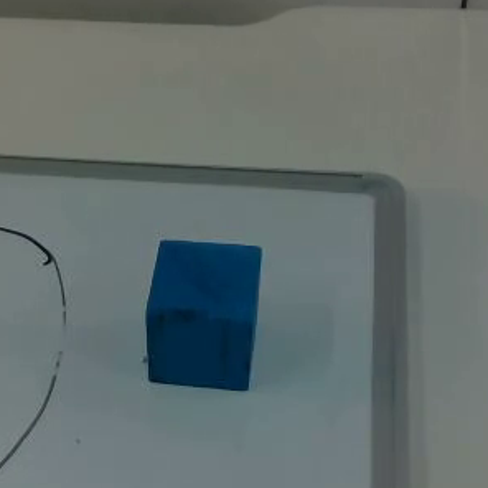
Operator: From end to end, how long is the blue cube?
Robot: about 2.7 inches
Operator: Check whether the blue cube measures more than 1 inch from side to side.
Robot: yes
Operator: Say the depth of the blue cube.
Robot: about 17.4 inches
